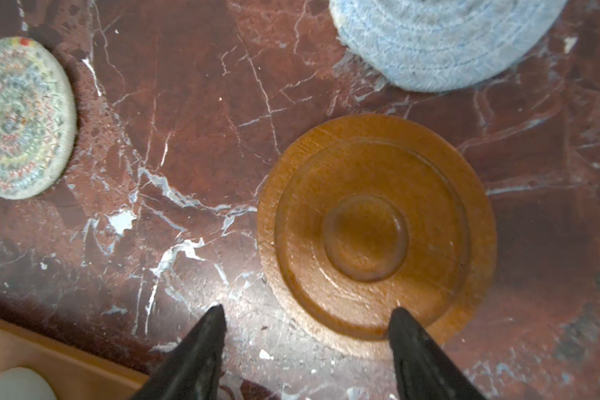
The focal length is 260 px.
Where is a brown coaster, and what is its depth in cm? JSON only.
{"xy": [379, 234], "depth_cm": 12.7}
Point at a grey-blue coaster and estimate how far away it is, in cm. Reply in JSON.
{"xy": [443, 6], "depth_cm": 11.8}
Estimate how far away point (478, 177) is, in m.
0.112
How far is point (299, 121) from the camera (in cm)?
14.1
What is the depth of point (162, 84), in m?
0.159
